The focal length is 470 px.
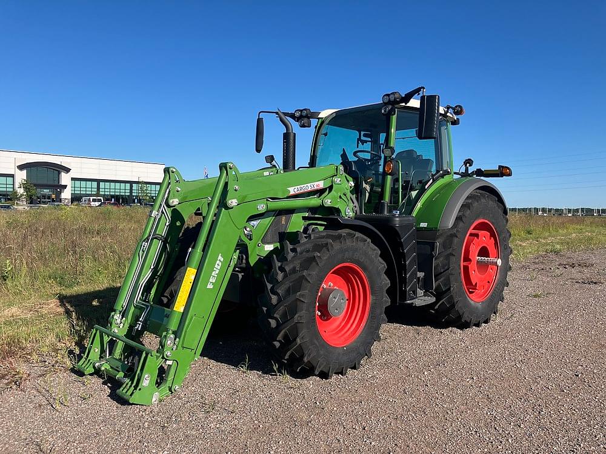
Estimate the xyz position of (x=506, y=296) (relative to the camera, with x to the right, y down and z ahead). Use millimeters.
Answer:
(3019, 1027, 6949)

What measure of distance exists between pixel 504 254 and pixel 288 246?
139 inches

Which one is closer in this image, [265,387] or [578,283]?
[265,387]

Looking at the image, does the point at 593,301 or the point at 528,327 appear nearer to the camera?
the point at 528,327

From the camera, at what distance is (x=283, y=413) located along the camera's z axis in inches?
124

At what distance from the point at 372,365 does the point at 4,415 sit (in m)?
2.75

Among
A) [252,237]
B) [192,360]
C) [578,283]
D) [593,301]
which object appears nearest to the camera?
[192,360]

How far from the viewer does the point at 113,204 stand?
172 ft

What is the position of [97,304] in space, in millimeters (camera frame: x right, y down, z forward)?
(-2657, 998, 6062)

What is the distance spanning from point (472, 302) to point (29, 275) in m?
6.45

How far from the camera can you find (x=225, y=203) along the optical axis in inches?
141

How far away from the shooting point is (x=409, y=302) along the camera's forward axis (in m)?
4.72

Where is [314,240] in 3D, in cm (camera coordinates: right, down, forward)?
(9, 10, 372)

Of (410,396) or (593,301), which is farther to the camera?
(593,301)

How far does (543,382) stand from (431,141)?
9.74 feet

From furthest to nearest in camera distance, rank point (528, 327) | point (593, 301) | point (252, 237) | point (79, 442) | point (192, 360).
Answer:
point (593, 301)
point (528, 327)
point (252, 237)
point (192, 360)
point (79, 442)

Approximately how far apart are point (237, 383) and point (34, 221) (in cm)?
1031

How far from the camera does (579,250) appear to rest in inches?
499

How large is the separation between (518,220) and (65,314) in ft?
67.7

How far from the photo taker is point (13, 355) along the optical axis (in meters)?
4.14

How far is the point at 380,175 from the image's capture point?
525 cm

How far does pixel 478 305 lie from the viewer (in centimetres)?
536

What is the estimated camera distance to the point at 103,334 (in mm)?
3736
